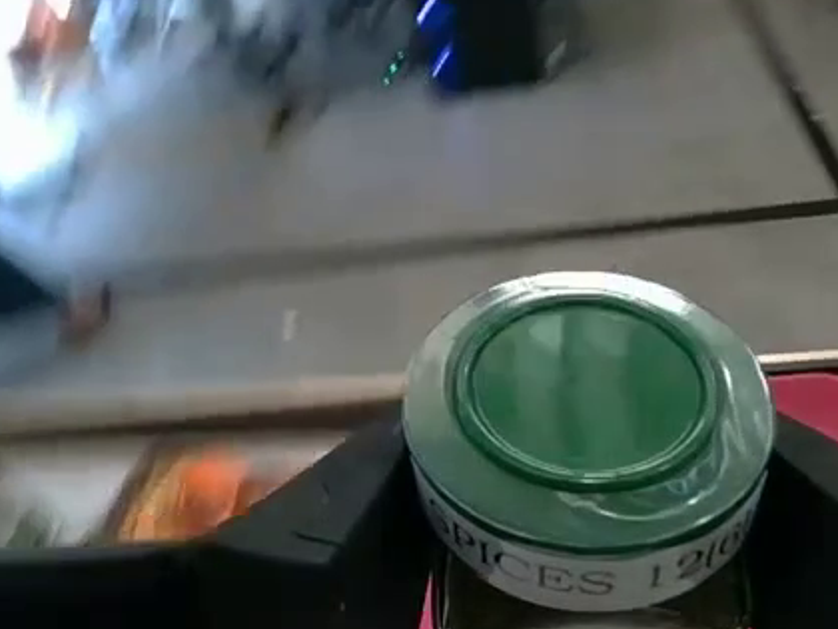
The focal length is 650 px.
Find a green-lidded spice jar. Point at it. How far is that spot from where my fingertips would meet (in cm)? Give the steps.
Where the fingertips would meet: at (579, 410), depth ≈ 10.9 cm
Green-lidded spice jar: at (591, 416), depth ≈ 7.7 cm
Forward = object depth − fingertip depth = 7.7 − 10.9 = -3.2 cm
Right of the fingertips ≈ -0.2 cm
Down from the fingertips ≈ -0.5 cm
Straight-line distance = √(forward² + right² + down²) = √((-3.2)² + (-0.2)² + (-0.5)²) = 3.2 cm
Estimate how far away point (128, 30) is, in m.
3.098
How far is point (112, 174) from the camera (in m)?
2.849
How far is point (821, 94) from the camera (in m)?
2.330
